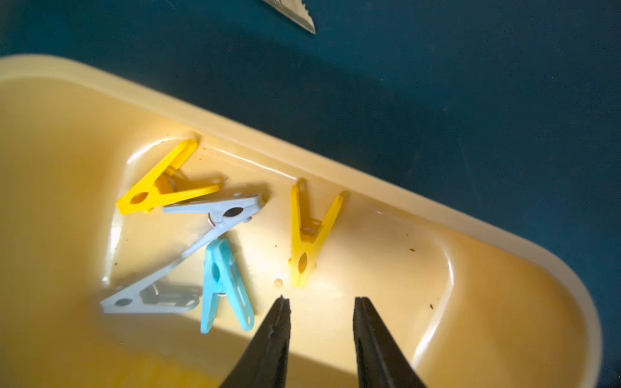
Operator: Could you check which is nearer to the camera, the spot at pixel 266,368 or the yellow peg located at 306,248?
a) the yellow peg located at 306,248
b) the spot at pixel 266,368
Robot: b
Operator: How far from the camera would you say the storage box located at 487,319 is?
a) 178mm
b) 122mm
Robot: b
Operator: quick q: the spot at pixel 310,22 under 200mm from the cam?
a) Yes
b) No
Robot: a
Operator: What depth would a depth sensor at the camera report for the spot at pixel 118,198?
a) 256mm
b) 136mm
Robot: b
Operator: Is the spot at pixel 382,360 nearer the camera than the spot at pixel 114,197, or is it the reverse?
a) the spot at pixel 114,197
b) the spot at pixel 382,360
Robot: b
